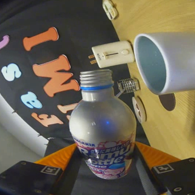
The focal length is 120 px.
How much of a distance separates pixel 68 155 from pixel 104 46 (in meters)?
0.454

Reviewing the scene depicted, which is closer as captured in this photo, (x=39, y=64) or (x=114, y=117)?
(x=114, y=117)

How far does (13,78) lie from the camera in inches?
33.93

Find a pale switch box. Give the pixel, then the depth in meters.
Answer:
(112, 53), 0.450 meters

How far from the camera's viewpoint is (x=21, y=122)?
4.583 feet

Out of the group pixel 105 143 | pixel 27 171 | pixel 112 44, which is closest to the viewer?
pixel 27 171

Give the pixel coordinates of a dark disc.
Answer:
(167, 102)

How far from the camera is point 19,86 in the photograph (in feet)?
3.036

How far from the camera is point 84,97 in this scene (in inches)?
4.13

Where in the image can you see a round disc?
(139,109)

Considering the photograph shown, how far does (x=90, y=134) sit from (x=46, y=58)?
86.1 centimetres

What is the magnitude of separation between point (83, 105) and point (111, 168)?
8.9 centimetres

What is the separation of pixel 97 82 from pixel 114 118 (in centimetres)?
3.6

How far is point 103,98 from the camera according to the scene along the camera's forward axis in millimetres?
101

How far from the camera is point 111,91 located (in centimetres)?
10.4

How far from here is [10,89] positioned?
0.939 m

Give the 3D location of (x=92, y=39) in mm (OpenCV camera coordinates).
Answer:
(-37, -442, 702)

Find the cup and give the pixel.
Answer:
(180,63)

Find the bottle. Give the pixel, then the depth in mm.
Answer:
(103, 126), 93 mm

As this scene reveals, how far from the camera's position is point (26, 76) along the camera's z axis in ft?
2.832

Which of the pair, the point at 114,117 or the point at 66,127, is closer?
the point at 114,117

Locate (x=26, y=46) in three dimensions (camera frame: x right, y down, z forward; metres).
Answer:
(-0.534, -0.439, 0.700)
